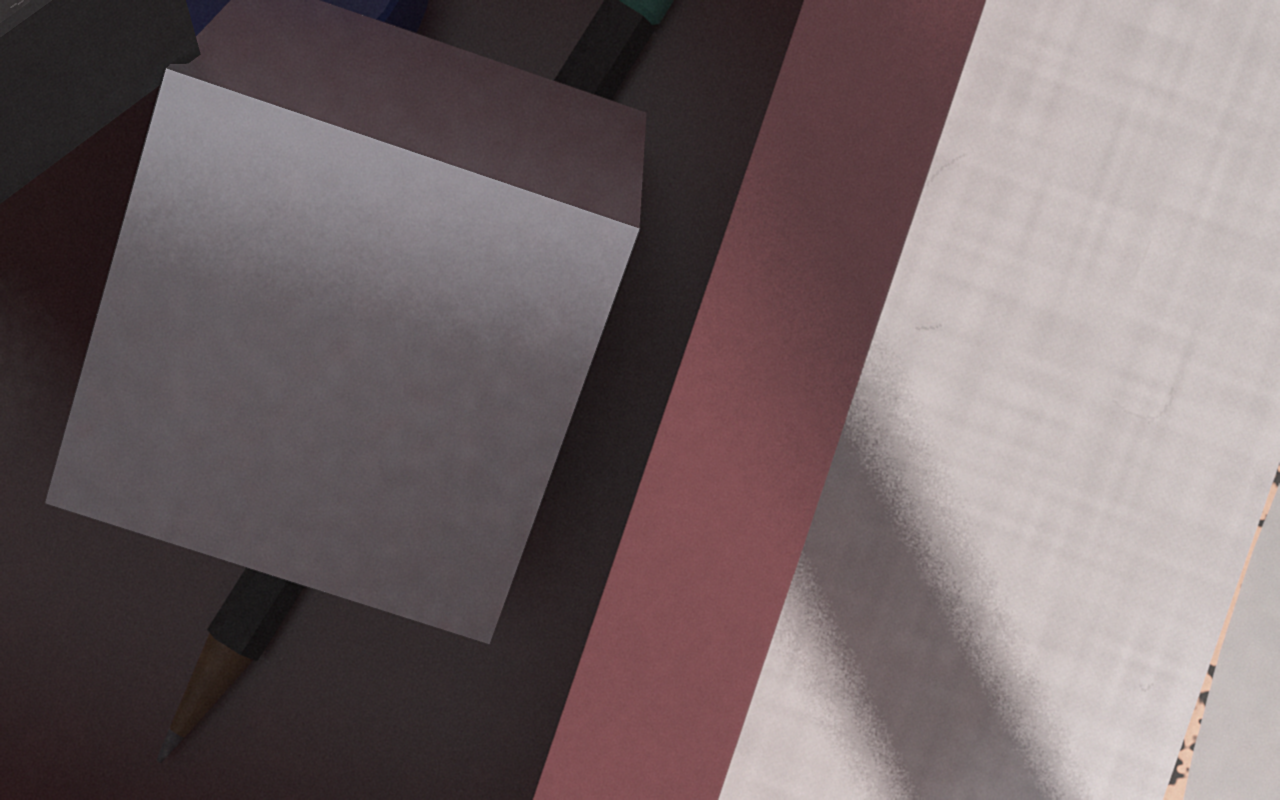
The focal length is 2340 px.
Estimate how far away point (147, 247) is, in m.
0.251
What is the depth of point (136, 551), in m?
0.316
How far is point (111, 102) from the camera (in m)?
0.243
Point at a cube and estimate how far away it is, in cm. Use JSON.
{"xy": [352, 309], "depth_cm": 25.3}
